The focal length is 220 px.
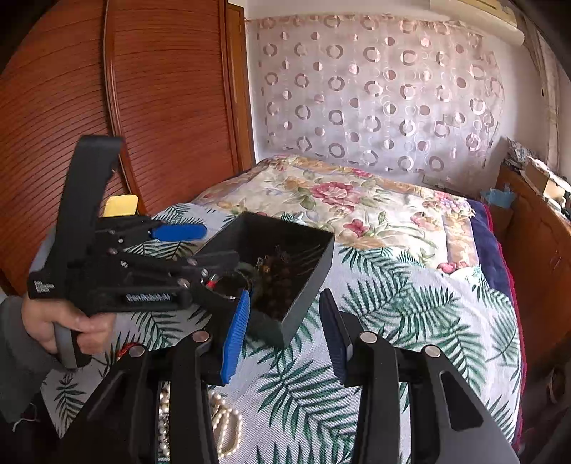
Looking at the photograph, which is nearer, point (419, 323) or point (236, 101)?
point (419, 323)

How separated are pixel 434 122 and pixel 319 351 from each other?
6.417 feet

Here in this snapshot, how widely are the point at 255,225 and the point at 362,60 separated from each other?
74.68 inches

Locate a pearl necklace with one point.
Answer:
[225,424]

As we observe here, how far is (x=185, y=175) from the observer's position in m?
1.004

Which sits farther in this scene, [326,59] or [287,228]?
[326,59]

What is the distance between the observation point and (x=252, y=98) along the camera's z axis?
6.281 ft

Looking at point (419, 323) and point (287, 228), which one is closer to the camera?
point (419, 323)

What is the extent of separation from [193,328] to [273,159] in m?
1.291

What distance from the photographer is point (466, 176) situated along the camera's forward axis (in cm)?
136.8

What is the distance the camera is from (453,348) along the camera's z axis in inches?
6.44

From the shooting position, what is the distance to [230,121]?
115.2cm

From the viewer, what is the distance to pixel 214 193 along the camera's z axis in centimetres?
98.7

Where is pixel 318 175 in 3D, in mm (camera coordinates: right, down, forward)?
(196, -380, 1236)

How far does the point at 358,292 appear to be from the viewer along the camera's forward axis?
9.59 inches

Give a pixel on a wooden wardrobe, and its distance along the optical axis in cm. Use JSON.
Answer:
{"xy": [161, 107], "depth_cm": 73.6}

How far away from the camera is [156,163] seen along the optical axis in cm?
83.1

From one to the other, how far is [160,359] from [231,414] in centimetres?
12.4

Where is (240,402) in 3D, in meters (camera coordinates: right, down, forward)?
(-0.039, 0.142, 0.153)

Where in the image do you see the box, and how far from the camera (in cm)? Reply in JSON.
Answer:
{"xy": [306, 292], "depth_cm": 19.8}
